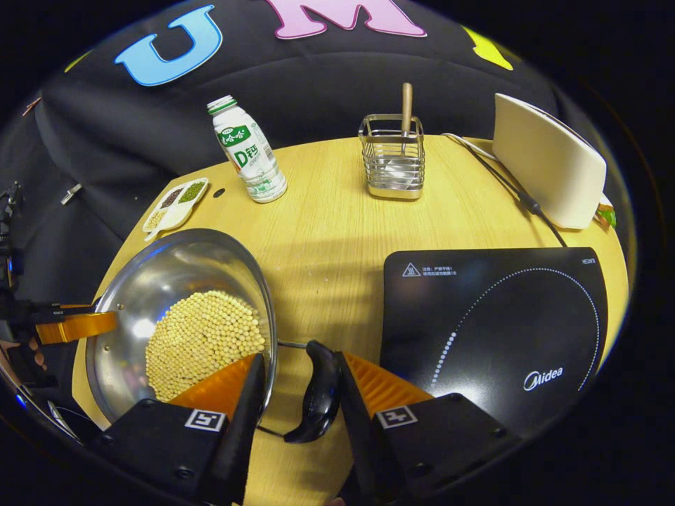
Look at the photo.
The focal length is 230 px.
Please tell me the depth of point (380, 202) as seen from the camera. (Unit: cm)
About 29.1 cm.
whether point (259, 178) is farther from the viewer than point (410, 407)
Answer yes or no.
Yes.
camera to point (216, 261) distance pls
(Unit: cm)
About 19.6 cm.
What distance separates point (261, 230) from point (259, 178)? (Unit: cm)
About 8.8 cm.
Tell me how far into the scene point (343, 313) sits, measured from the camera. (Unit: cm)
About 20.7 cm.
